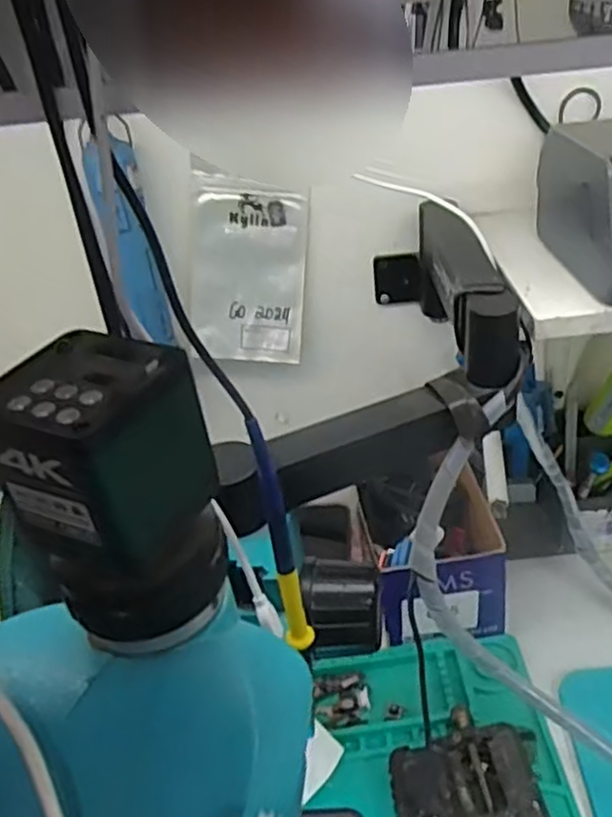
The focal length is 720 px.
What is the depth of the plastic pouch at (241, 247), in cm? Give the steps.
Opposite edges: (250, 180), (241, 360)
Real span: about 14.3 cm
Span in pixels = sqrt((250 - 241)^2 + (360 - 180)^2) = 180 px
Depth = focal length * real span / span in pixels = 720 * 14.3 / 180 = 57.2 cm
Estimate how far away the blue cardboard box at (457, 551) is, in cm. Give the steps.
Opposite edges: (467, 465), (494, 635)
Real span: about 14.5 cm
Span in pixels = sqrt((494 - 467)^2 + (635 - 465)^2) = 172 px
Depth = focal length * real span / span in pixels = 720 * 14.5 / 172 = 60.7 cm
